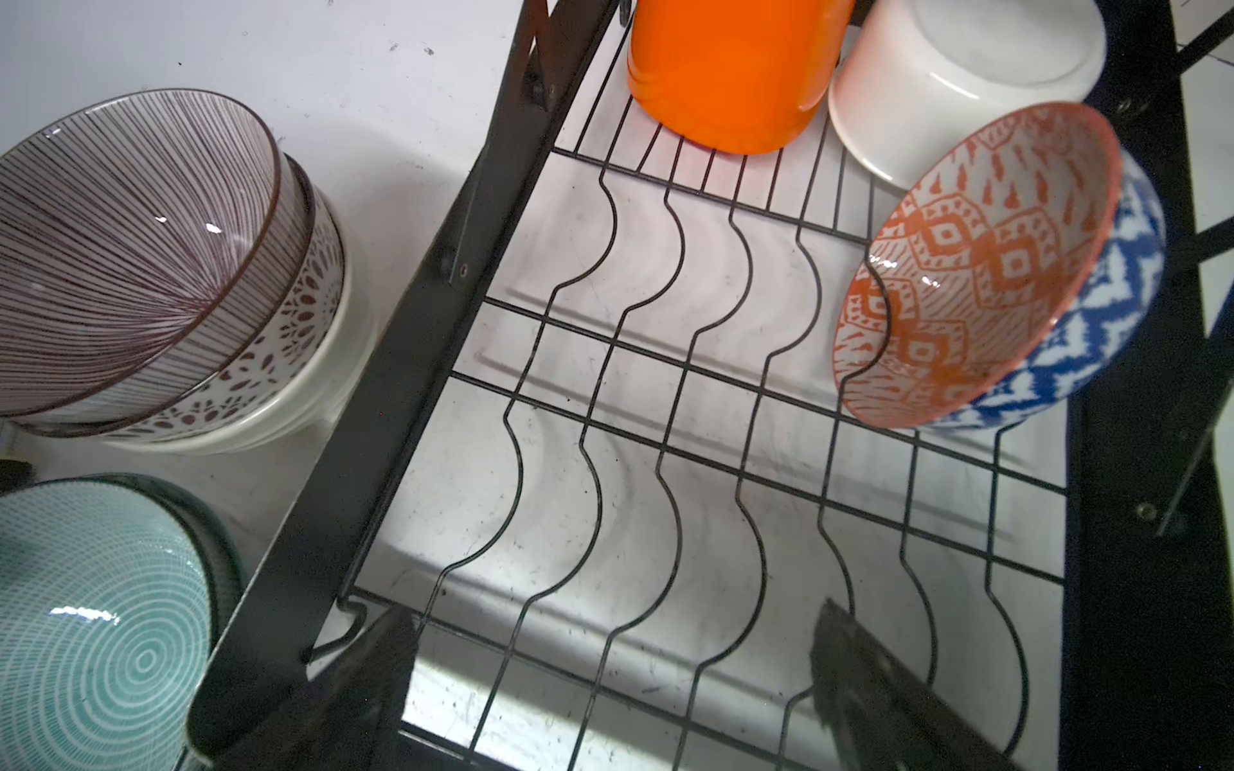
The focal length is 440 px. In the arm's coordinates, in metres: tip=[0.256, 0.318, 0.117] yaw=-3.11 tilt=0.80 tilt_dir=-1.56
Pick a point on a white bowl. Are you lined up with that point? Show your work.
White bowl: at (945, 65)
Where the gripper would land, going straight down: (605, 582)
Offset right in the image: about 0.150 m
Offset up in the image: about 0.202 m
Image right, in the arm's axes = (cos(yaw), sin(yaw)) = (cos(-3.11), sin(-3.11)) = (-1.000, -0.032)
Image up, in the arm's axes = (-sin(yaw), cos(yaw)) = (0.032, -1.000)
Move = offset right * image right + offset up * image up = 0.150 * (-1.000, -0.032) + 0.202 * (0.032, -1.000) = (-0.144, -0.207) m
Target = tip + move = (0.256, 0.318) + (-0.144, -0.207) = (0.112, 0.111) m
Distance to move = sqrt((-0.144)^2 + (-0.207)^2) = 0.252 m
Lined up (within 0.02 m)? 0.252 >= 0.02, so no
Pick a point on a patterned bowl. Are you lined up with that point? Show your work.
Patterned bowl: at (156, 218)
Where the gripper would land, going straight down: (605, 582)
Offset right in the image: about -0.187 m
Offset up in the image: about 0.136 m
Image right, in the arm's axes = (cos(yaw), sin(yaw)) = (cos(-3.11), sin(-3.11)) = (-1.000, -0.032)
Image up, in the arm's axes = (-sin(yaw), cos(yaw)) = (0.032, -1.000)
Move = offset right * image right + offset up * image up = -0.187 * (-1.000, -0.032) + 0.136 * (0.032, -1.000) = (0.191, -0.130) m
Target = tip + move = (0.256, 0.318) + (0.191, -0.130) = (0.447, 0.188) m
Distance to move = sqrt(0.191^2 + (-0.130)^2) = 0.231 m
Lined up (within 0.02 m)? 0.231 >= 0.02, so no
